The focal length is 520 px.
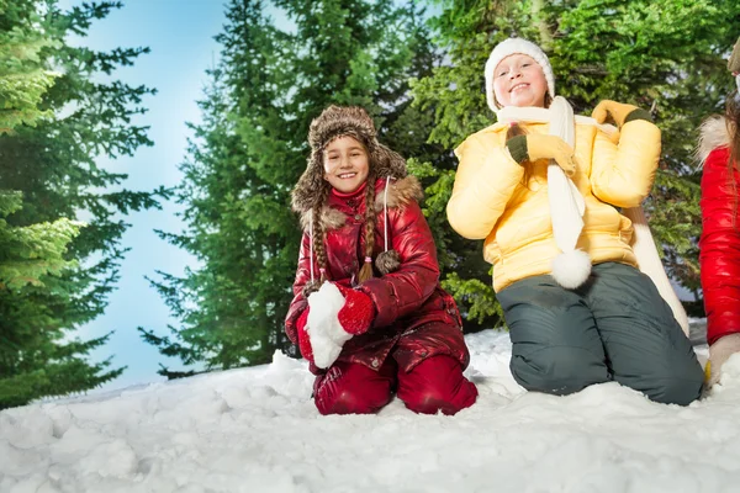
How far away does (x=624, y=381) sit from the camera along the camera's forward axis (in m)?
2.40

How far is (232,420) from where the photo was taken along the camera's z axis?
262cm

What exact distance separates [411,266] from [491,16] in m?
4.71

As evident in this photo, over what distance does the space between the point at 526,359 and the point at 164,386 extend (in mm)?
3018

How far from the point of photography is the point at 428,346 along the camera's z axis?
2809 millimetres

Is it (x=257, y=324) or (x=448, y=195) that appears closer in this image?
(x=448, y=195)

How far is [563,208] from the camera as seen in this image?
2.51 meters

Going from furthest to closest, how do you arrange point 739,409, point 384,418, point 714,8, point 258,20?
point 258,20 > point 714,8 > point 384,418 > point 739,409

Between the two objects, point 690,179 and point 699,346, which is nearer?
point 699,346

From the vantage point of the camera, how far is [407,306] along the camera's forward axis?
2.76m

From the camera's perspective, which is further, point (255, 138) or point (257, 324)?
point (257, 324)

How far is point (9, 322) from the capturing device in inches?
266

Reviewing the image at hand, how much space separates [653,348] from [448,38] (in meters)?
4.47

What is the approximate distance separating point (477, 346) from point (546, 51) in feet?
10.6

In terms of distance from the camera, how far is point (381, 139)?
7.18 m

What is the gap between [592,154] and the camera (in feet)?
9.31

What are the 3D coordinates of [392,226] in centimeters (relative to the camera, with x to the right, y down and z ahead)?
(13, -12, 306)

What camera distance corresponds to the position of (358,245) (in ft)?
10.1

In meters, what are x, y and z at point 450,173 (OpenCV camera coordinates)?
(0.87, -0.79, 5.57)

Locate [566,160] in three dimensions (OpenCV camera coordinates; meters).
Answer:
(0.95, -0.41, 2.51)

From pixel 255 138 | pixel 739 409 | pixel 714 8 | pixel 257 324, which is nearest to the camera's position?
pixel 739 409

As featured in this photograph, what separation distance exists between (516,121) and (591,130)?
1.46 ft

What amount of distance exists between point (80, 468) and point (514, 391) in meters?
2.24
